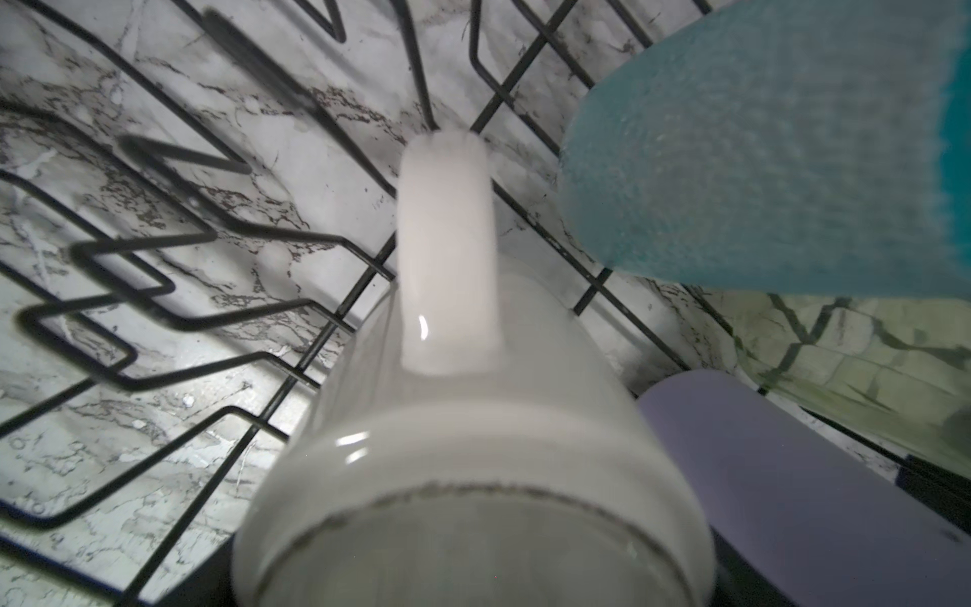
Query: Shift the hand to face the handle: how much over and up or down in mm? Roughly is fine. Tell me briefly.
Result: About 5 millimeters to the left and 73 millimeters up.
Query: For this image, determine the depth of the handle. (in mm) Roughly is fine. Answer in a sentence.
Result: Its depth is about 59 millimeters.
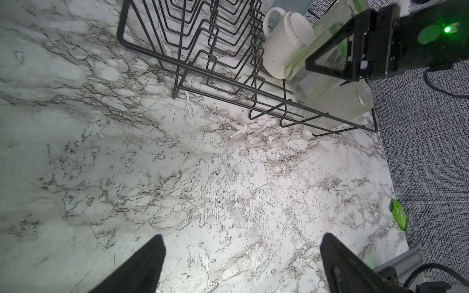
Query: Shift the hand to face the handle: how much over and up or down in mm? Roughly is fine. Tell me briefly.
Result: About 64 millimeters to the right and 167 millimeters up.
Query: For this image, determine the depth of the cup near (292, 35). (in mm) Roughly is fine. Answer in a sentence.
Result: Its depth is about 270 millimeters.
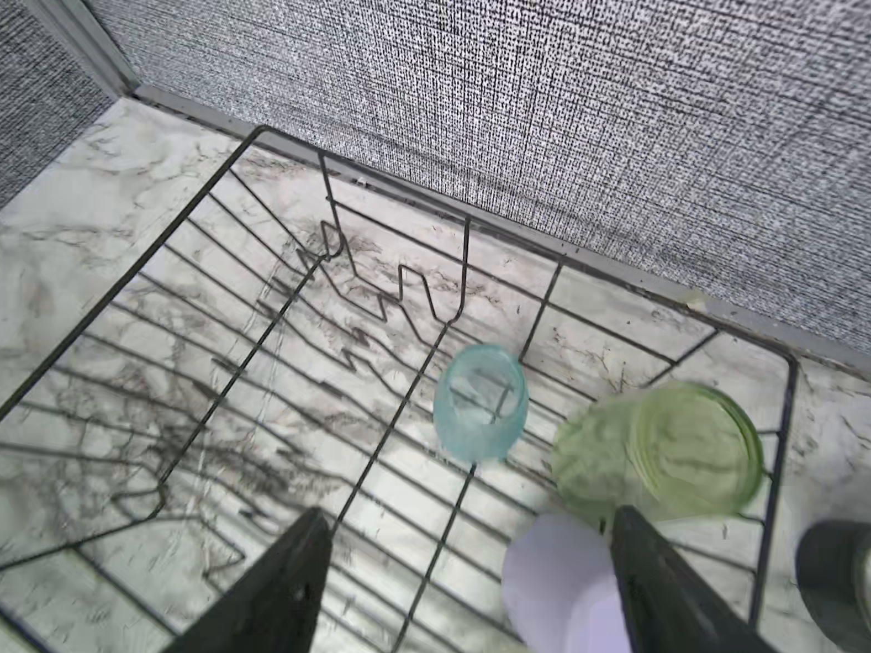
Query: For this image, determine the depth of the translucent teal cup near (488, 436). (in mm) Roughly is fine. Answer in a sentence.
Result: Its depth is about 228 millimeters.
